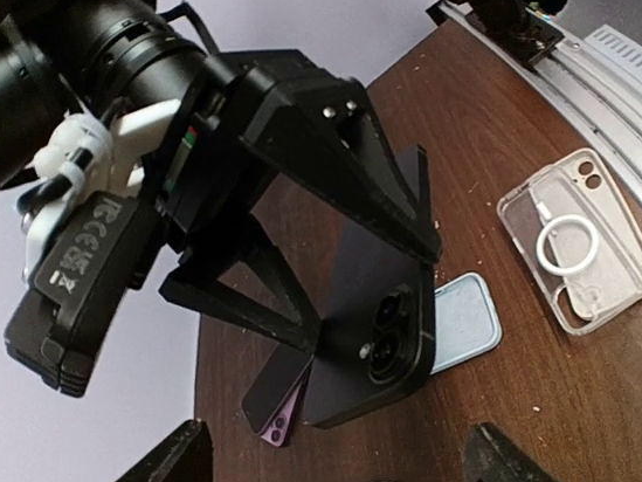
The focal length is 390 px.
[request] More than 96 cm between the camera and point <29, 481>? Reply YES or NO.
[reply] NO.
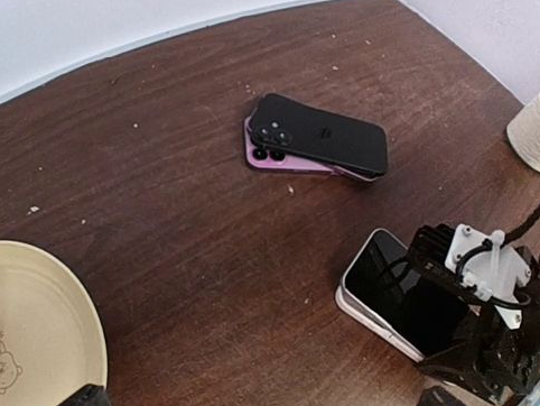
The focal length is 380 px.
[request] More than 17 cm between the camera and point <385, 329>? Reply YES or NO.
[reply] YES.
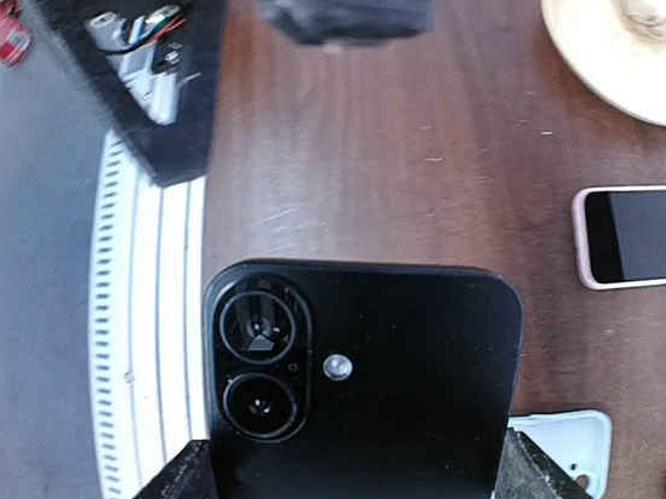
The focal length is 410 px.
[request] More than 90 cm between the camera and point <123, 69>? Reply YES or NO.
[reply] NO.
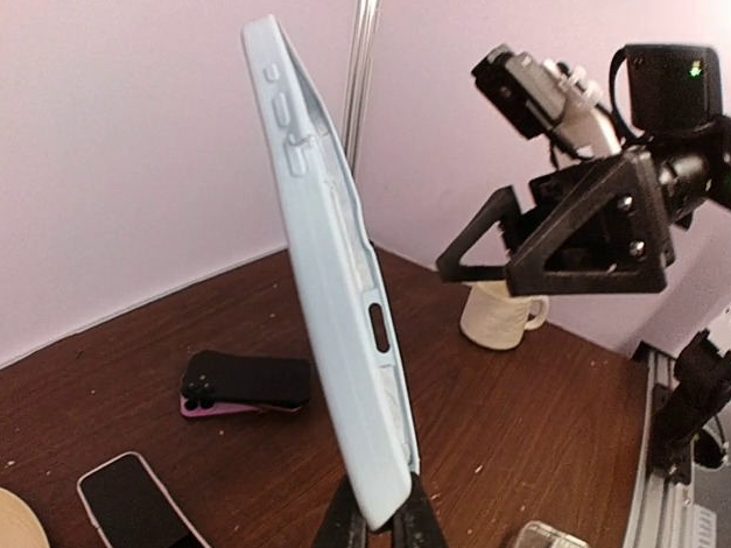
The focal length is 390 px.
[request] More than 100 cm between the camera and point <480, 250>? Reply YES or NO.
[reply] NO.
